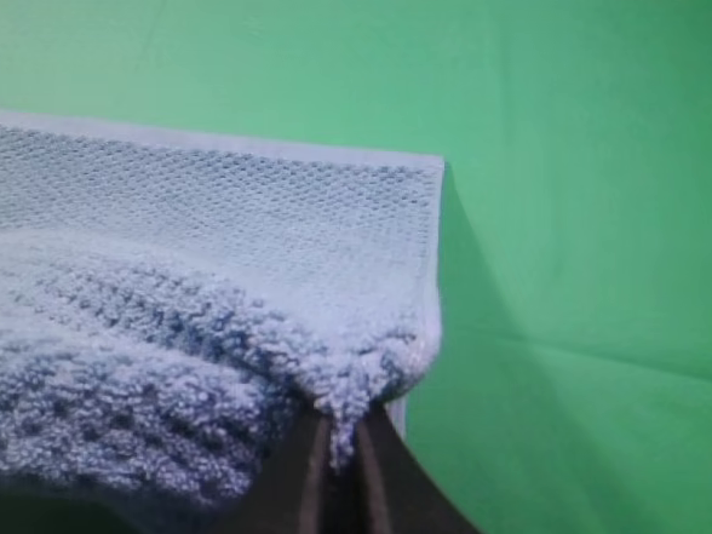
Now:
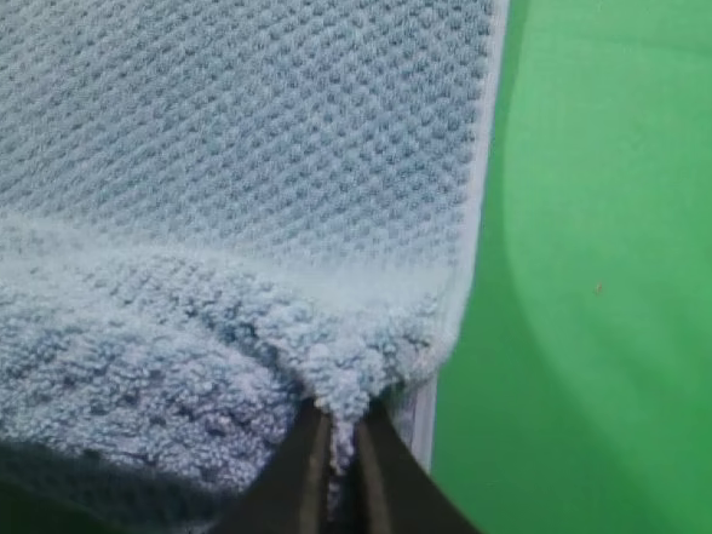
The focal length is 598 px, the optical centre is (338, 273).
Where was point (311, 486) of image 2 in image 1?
on the gripper
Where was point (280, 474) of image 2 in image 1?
on the gripper
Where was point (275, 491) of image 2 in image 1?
on the gripper
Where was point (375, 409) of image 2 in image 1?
on the gripper
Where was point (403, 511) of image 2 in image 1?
on the gripper
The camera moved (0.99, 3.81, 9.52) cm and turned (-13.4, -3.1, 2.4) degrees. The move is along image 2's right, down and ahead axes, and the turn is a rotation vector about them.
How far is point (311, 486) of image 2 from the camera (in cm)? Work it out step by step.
Same point in image 1: it moves with the camera, so can't triangulate
Depth ≈ 8.6 cm
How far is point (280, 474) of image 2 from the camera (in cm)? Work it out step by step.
Same point in image 1: it moves with the camera, so can't triangulate
Depth ≈ 8.9 cm
